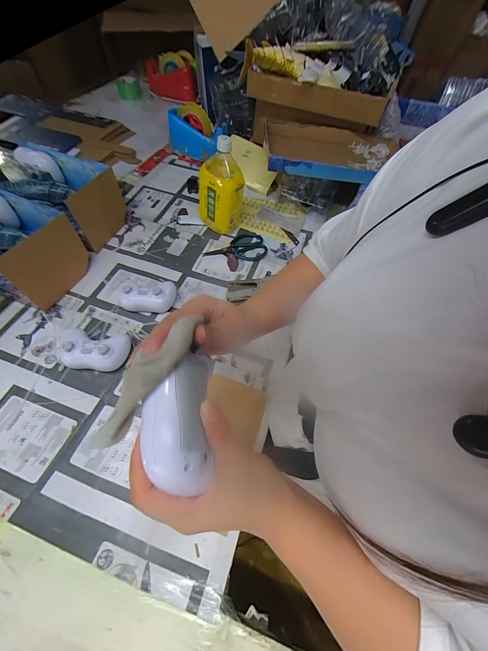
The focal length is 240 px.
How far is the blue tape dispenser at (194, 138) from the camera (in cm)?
74.0
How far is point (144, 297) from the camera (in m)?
0.468
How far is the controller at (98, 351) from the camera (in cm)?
42.6
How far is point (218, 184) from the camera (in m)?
0.507
